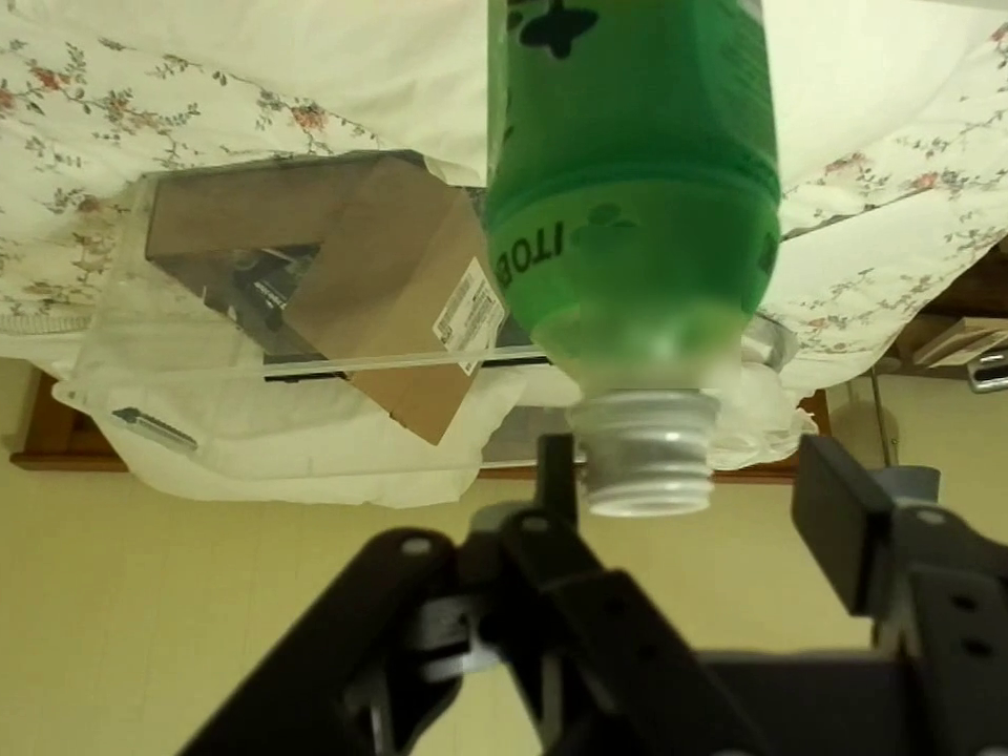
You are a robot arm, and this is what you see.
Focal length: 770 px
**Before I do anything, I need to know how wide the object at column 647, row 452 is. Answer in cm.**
Roughly 2.5 cm

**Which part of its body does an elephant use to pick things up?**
An elephant uses its trunk to pick things up.

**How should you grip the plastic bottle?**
Gently, without squeezing it hard.

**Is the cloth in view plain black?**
No, it's pale with a floral pattern.

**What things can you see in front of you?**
I see a green bottle, a brown cardboard piece with a label, a clear plastic container, a floral cloth and black gripper fingers.

